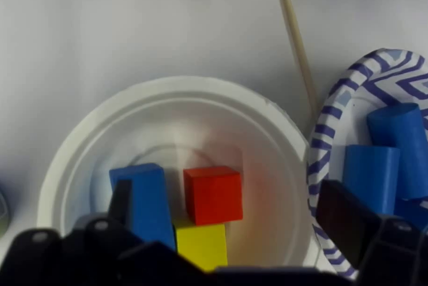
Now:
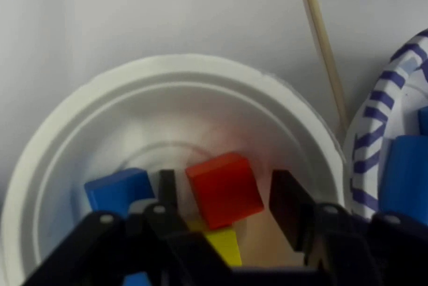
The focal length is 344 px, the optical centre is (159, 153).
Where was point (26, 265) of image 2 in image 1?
hidden
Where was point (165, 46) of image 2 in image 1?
[162, 53]
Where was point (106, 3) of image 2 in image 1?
[110, 14]
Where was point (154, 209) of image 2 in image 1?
on the gripper
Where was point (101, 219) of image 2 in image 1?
on the gripper
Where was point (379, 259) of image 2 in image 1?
on the gripper
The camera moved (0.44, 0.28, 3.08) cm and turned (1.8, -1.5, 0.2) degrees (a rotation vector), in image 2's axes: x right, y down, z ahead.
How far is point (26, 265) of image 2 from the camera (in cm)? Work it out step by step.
Match in image 1: hidden, so can't triangulate
Estimated depth ≈ 14.5 cm
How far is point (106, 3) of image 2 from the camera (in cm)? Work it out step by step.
Match in image 1: (110, 14)
Lens distortion: small
Corrected for the turn = (110, 14) rotated by (-1.8, 1.5, -0.2) degrees = (119, 27)
Shift in y = 27 − 3 = 24 px
Pixels from centre = 27 − 153 = -126 px
Depth = (focal length × move down − pixels from centre × move ahead) / shift = (344 × 0.28 − (-126) × 3.08) / 24 = (96.32 − (-388.08)) / 24 = 484.4 / 24 = 20.2 cm
